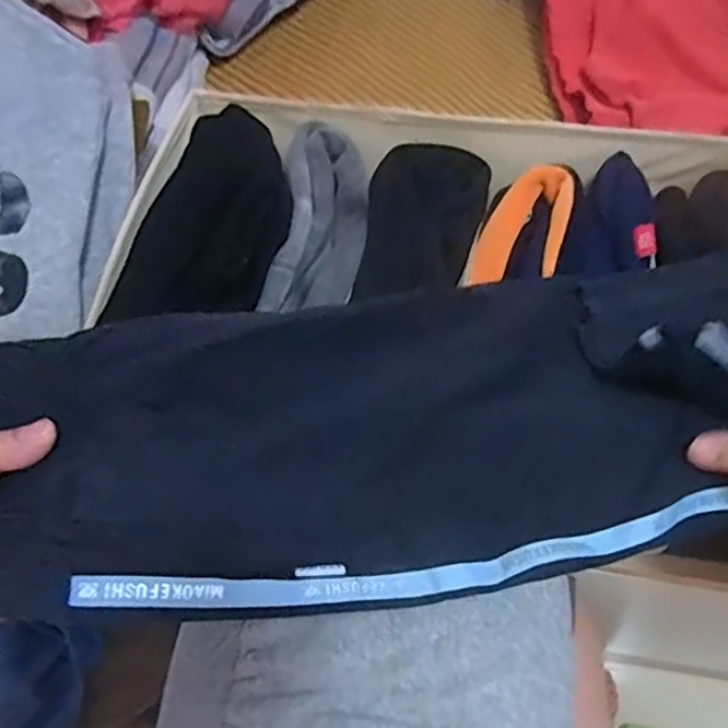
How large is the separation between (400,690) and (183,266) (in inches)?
11.58

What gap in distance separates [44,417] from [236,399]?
0.269 feet

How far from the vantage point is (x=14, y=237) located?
517mm

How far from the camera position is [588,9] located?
2.567ft

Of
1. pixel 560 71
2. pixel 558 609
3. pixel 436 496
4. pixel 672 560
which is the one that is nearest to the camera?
pixel 436 496

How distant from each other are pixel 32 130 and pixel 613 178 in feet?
1.311

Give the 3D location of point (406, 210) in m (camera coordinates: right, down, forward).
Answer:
(0.033, -0.102, 0.493)

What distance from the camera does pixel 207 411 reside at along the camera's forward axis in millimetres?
323

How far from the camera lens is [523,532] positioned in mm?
331

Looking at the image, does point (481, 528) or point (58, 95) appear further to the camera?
point (58, 95)

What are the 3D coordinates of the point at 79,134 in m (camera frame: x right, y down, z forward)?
(-0.192, -0.150, 0.523)

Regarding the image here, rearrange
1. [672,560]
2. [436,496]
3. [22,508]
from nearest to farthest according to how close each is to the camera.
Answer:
[22,508]
[436,496]
[672,560]

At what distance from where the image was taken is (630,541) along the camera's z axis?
32.6cm

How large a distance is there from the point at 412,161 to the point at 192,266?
0.177 meters

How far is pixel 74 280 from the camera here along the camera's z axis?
526 mm

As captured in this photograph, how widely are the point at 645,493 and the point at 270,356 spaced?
0.679ft

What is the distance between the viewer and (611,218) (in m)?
0.475

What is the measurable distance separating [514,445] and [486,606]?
104 mm

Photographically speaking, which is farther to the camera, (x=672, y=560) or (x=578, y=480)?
(x=672, y=560)

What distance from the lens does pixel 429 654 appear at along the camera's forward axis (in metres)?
0.362

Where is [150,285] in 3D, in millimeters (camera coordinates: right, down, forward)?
(-127, -42, 440)

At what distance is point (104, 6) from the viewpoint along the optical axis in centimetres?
74.5

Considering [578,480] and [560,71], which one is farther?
[560,71]
